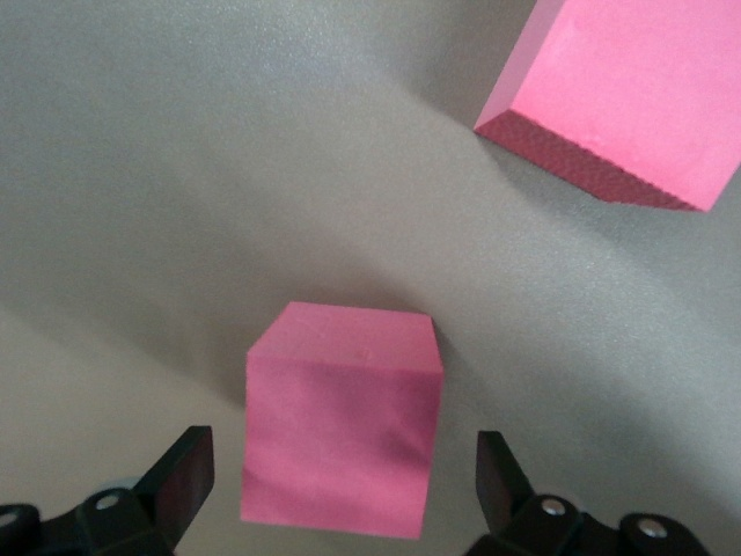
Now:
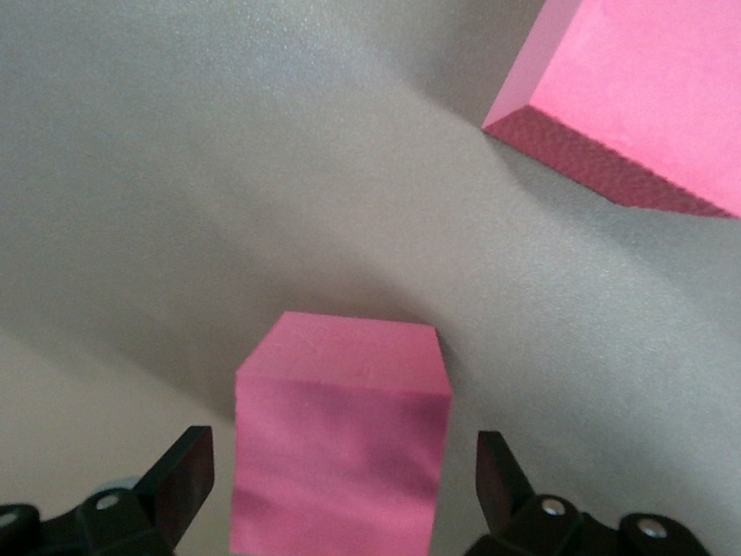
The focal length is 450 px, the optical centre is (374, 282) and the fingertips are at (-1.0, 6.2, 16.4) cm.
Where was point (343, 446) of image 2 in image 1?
[344, 421]
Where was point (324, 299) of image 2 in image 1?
[327, 290]
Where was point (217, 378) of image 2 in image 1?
[224, 362]
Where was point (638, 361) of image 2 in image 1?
[623, 348]
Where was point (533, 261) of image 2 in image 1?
[522, 253]
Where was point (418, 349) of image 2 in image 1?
[414, 335]
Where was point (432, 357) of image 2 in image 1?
[427, 342]
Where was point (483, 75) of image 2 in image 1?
[474, 80]
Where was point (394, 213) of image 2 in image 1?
[392, 209]
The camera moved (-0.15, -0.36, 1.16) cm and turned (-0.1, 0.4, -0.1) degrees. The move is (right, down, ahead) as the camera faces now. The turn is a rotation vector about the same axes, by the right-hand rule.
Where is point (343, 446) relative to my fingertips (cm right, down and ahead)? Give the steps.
Match in image 1: (344, 421)
Lens distortion: small
Corrected for the turn = (344, 421) rotated by (0.1, -0.4, 0.1) degrees = (341, 420)
Shift in y = 420 - 446 = -26 px
Pixels from centre = 420 - 282 = 138 px
Depth = (focal length · move down - pixels from centre · move ahead) / shift = (450 · (-0.36) - 138 · 1.16) / (-26) = (-162 - 160.08) / (-26) = -322.08 / (-26) = 12.4 cm
Right of the camera = (x - centre x) · depth / focal length = (343 - 374) · 12.4 / 450 = -0.9 cm
Down from the camera = (y - centre y) · depth / focal length = (446 - 282) · 12.4 / 450 = 4.5 cm
Offset = (right, down, depth) - fingertips = (-0.9, 4.5, 12.4) - (-1.0, 6.2, 16.4) = (0.1, -1.7, -4.0) cm
Between the fingers? no
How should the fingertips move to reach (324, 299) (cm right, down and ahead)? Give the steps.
Match in image 1: (327, 290)
Lens distortion: small
Corrected for the turn = (327, 290) rotated by (0.1, -0.4, 0.1) degrees = (324, 289)
Shift in y = 289 - 299 = -10 px
Pixels from centre = 289 - 282 = 7 px
Depth = (focal length · move down - pixels from centre · move ahead) / shift = (450 · (-0.36) - 7 · 1.16) / (-10) = (-162 - 8.12) / (-10) = -170.12 / (-10) = 17.0 cm
Right of the camera = (x - centre x) · depth / focal length = (324 - 374) · 17.0 / 450 = -1.9 cm
Down from the camera = (y - centre y) · depth / focal length = (299 - 282) · 17.0 / 450 = 0.6 cm
Offset = (right, down, depth) - fingertips = (-1.9, 0.6, 17.0) - (-1.0, 6.2, 16.4) = (-0.9, -5.6, 0.6) cm
Between the fingers? no
